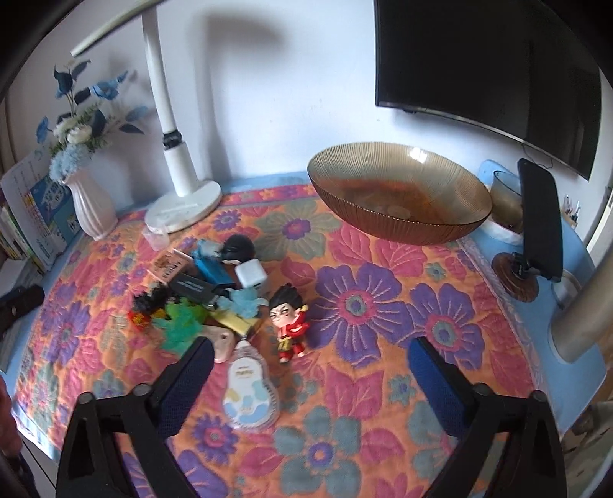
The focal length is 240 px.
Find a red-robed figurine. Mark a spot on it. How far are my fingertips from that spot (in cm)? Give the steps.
Where the fingertips would meet: pixel (311, 336), depth ≈ 12.9 cm
Red-robed figurine: pixel (288, 312), depth ≈ 19.6 cm
Ahead = object depth − fingertip depth = 19.6 − 12.9 = 6.7 cm
Right of the fingertips ≈ -1.9 cm
Down from the fingertips ≈ -0.2 cm
Distance = √(ahead² + right² + down²) = √(6.7² + (-1.9)² + (-0.2)²) = 7.0 cm
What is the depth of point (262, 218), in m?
0.339
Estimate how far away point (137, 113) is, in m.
0.291
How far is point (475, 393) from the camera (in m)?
0.058
